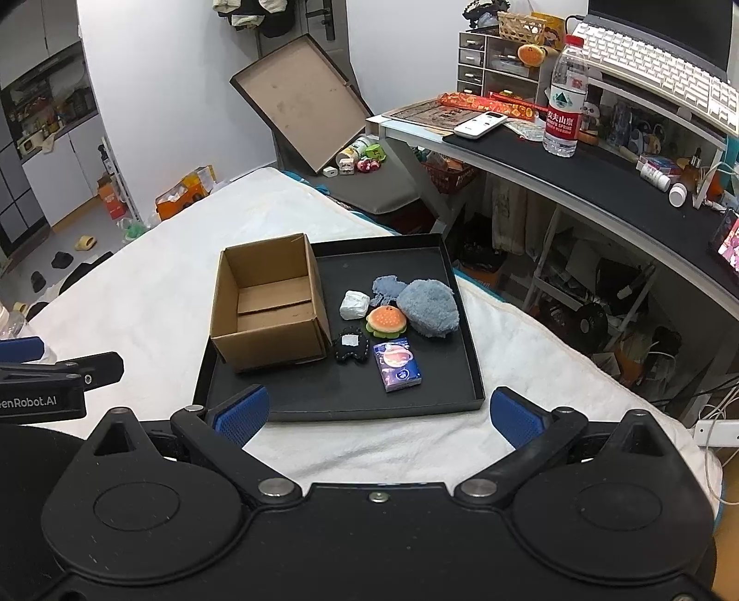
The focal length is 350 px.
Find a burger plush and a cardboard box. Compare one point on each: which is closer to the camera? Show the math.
Burger plush: pixel (386, 322), depth ≈ 52.5 cm
Cardboard box: pixel (260, 270), depth ≈ 60.3 cm
Depths: 52.5 < 60.3
Closer: burger plush
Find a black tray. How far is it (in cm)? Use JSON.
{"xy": [319, 391], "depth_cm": 48.1}
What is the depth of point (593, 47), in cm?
39.1
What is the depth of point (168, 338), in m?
0.557
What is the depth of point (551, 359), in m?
0.485
